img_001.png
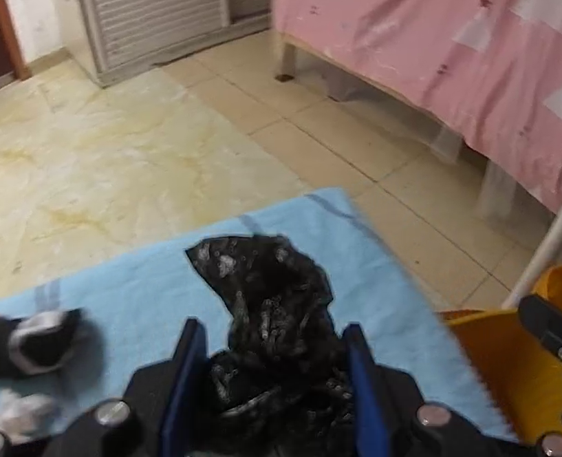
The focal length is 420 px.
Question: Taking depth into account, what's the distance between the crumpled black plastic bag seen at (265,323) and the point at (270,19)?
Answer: The 3D distance between the crumpled black plastic bag seen at (265,323) and the point at (270,19) comes to 2.52 meters.

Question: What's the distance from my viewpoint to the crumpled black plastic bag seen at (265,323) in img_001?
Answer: In camera coordinates, the crumpled black plastic bag seen at (265,323) in img_001 has a depth of 0.10 meters.

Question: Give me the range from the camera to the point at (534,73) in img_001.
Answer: The distance between the camera and the point at (534,73) in img_001 comes out to 0.99 meters.

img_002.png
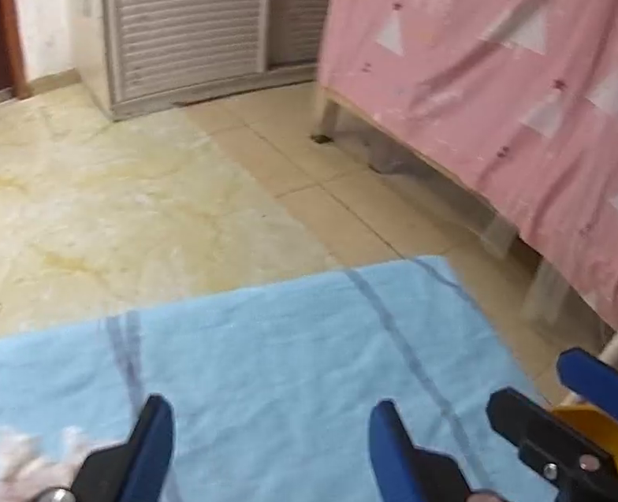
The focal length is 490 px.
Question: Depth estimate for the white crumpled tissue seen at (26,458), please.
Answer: Seen from the camera, the white crumpled tissue seen at (26,458) lies at a depth of 0.18 meters.

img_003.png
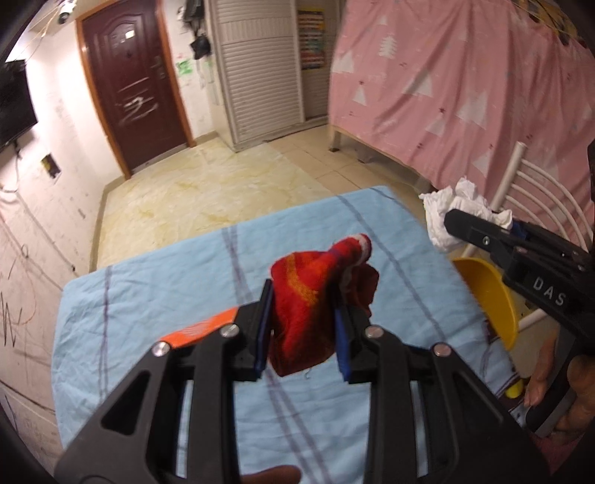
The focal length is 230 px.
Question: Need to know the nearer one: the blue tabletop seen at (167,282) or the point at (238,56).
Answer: Of the blue tabletop seen at (167,282) and the point at (238,56), the shallower in depth is the blue tabletop seen at (167,282).

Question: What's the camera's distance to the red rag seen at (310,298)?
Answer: The depth of the red rag seen at (310,298) is 0.09 meters.

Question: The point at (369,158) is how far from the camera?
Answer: The point at (369,158) lies at roughly 1.72 meters from the camera.

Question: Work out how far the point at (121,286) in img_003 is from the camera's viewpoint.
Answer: The depth of the point at (121,286) in img_003 is 0.23 meters.

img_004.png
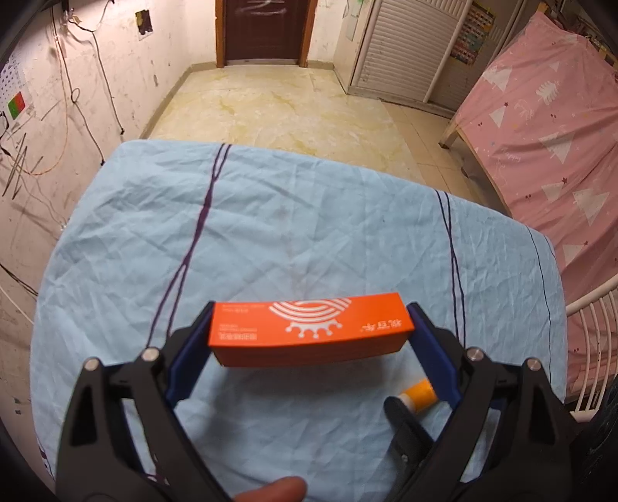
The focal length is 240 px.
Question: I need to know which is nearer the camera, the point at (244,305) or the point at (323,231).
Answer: Between the point at (323,231) and the point at (244,305), the nearer to the camera turns out to be the point at (244,305).

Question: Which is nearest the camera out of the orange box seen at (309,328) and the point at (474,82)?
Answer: Comparing the orange box seen at (309,328) with the point at (474,82), the nearer to the camera is the orange box seen at (309,328).

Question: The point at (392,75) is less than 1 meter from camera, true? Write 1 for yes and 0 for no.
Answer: 0

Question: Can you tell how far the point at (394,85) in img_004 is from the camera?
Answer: Seen from the camera, the point at (394,85) in img_004 lies at a depth of 1.63 meters.

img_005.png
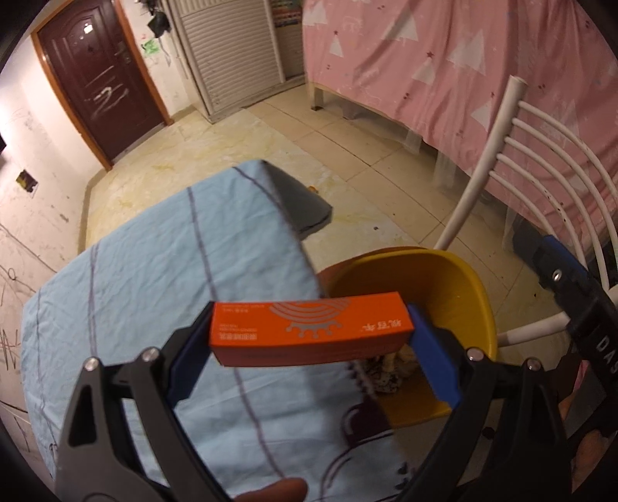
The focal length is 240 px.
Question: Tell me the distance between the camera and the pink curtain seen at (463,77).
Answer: The range from the camera to the pink curtain seen at (463,77) is 0.68 meters.

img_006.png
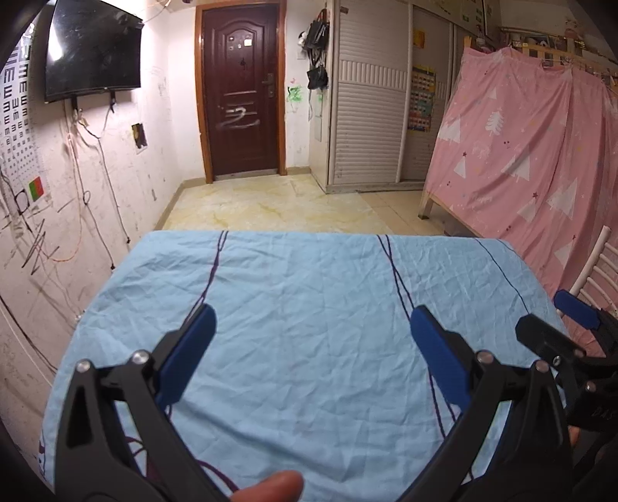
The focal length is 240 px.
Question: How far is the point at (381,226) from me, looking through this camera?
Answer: In camera coordinates, the point at (381,226) has a depth of 1.75 meters.

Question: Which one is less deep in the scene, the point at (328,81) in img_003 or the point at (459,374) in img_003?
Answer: Measured from the camera, the closer of the point at (328,81) in img_003 and the point at (459,374) in img_003 is the point at (459,374) in img_003.

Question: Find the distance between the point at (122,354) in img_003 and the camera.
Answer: The point at (122,354) in img_003 is at a depth of 0.17 meters.

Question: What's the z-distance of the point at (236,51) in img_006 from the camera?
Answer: From the lens, the point at (236,51) in img_006 is about 1.69 meters away.

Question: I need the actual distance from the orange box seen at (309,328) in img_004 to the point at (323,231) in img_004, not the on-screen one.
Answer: The estimated distance from the point at (323,231) in img_004 to the orange box seen at (309,328) in img_004 is 0.08 meters.

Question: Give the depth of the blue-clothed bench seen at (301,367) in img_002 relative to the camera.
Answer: As far as I can tell, the blue-clothed bench seen at (301,367) in img_002 is 0.28 meters from the camera.

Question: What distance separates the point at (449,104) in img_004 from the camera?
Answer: The point at (449,104) in img_004 is at a depth of 1.80 meters.

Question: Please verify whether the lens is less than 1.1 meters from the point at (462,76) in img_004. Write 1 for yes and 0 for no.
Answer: 0

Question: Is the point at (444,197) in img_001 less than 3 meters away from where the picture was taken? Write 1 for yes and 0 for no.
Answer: 1

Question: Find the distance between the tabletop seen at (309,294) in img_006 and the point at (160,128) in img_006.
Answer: The vector from the tabletop seen at (309,294) in img_006 to the point at (160,128) in img_006 has a length of 2.22 meters.

